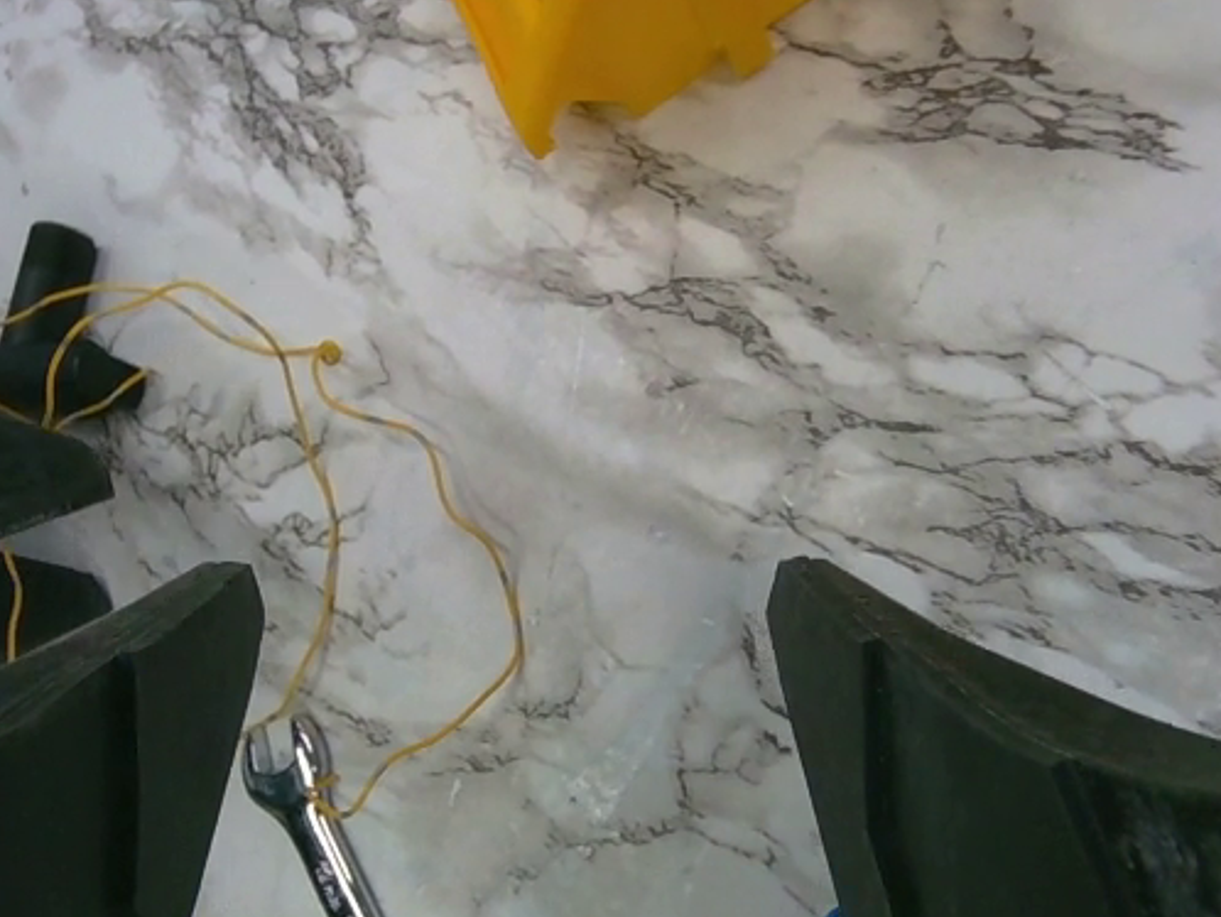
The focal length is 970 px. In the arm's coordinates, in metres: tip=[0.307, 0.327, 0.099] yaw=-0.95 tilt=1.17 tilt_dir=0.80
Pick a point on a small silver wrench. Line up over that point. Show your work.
Small silver wrench: at (280, 790)
Going straight down, the gripper lands at: (666, 628)
Offset right in the picture: about -0.106 m
Offset up in the picture: about -0.038 m
Picture right, in the arm's axes = (cos(yaw), sin(yaw)) = (cos(-0.95), sin(-0.95)) = (0.582, -0.813)
Picture up, in the arm's axes = (-sin(yaw), cos(yaw)) = (0.813, 0.582)
Move = offset right * picture right + offset up * picture up = -0.106 * (0.582, -0.813) + (-0.038) * (0.813, 0.582) = (-0.093, 0.064) m
Target = tip + move = (0.307, 0.327) + (-0.093, 0.064) = (0.214, 0.391) m
Length of the move = sqrt((-0.093)^2 + 0.064^2) = 0.113 m
Lined up already (within 0.02 m)? 0.113 >= 0.02, so no
